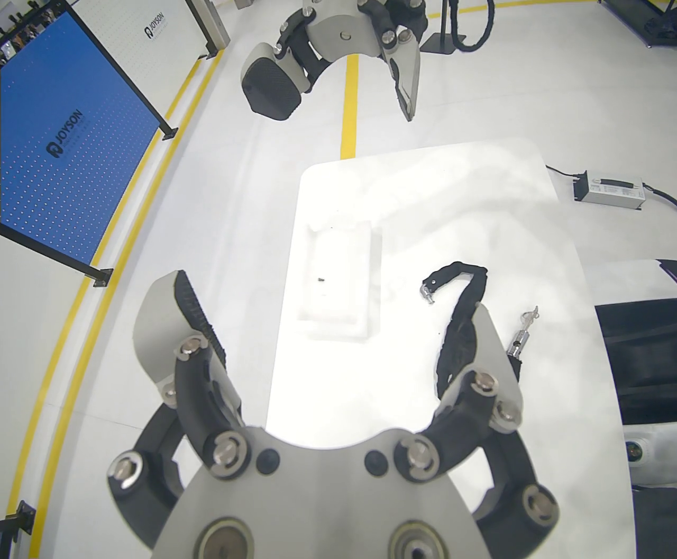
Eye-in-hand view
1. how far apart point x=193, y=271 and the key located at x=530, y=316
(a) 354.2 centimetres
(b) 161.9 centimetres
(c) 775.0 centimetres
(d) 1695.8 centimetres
(b)
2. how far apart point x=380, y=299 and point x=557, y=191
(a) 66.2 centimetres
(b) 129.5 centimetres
(b)
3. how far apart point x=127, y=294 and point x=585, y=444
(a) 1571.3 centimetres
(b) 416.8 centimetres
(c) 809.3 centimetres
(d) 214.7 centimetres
(d)
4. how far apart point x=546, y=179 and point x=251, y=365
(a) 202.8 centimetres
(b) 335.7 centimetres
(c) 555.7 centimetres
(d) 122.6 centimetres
(d)
